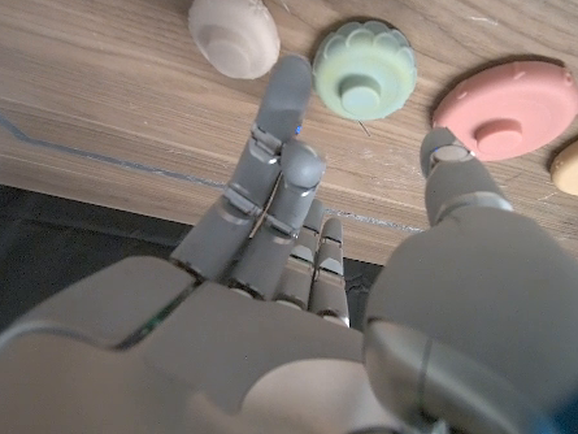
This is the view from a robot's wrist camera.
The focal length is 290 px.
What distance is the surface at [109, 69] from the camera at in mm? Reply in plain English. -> The z-distance from the camera to the surface at [109, 69] is 243 millimeters.
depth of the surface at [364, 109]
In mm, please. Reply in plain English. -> The scene depth at the surface at [364, 109] is 184 millimeters.
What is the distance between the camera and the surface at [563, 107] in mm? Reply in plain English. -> Along the camera's viewing axis, the surface at [563, 107] is 160 millimeters out.
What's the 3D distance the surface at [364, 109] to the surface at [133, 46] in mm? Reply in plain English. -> The distance separating the surface at [364, 109] and the surface at [133, 46] is roughly 164 millimeters.
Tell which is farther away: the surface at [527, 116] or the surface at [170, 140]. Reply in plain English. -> Ranking the surface at [527, 116] and the surface at [170, 140] by depth, the farther comes out as the surface at [170, 140].
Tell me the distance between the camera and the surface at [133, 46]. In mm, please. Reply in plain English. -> In this image, the depth of the surface at [133, 46] is roughly 216 millimeters.
